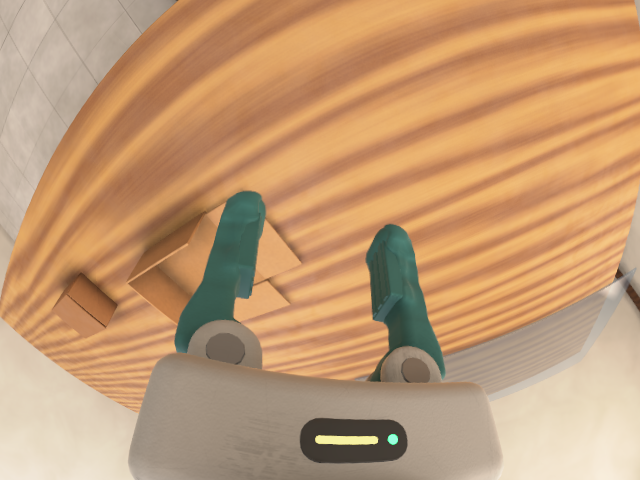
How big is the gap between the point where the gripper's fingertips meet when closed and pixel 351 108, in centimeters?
18.1

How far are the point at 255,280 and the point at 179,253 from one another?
11.4 cm

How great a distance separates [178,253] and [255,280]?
116 millimetres

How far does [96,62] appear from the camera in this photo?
744 mm

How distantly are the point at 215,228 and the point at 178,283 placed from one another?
13.7cm

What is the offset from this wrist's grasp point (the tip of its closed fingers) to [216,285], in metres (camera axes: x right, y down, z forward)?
(-0.029, 0.017, -0.046)

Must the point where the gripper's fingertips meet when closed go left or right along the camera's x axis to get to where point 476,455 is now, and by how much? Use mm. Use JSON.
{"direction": "right", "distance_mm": 31}

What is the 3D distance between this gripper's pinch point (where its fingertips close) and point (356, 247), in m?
0.242

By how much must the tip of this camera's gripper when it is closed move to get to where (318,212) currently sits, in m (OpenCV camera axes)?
(-0.001, -0.027, 0.205)

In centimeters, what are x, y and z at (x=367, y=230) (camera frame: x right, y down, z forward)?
(5.8, -1.2, 34.3)

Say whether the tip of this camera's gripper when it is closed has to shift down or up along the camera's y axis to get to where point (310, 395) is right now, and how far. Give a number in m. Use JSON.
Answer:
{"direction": "down", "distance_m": 0.031}

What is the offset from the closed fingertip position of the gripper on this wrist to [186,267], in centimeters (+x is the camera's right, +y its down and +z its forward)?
(-19.1, 4.4, 25.6)

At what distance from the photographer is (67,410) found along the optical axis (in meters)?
1.251

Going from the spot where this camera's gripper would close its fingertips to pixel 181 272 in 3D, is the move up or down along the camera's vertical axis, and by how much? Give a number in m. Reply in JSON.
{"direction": "down", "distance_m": 0.052}

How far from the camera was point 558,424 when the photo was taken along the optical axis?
1.025 meters

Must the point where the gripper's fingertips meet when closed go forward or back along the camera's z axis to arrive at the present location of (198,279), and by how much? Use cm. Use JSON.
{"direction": "forward", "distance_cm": 27.1}

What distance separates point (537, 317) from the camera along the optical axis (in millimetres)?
487

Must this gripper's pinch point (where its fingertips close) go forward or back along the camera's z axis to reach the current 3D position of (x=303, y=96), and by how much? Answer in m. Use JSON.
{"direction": "forward", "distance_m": 0.123}

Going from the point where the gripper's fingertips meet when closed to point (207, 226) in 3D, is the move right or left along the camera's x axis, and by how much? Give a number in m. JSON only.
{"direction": "left", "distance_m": 0.138}

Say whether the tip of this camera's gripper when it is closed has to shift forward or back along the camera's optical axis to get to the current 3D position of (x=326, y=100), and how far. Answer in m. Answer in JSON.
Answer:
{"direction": "forward", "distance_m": 0.125}
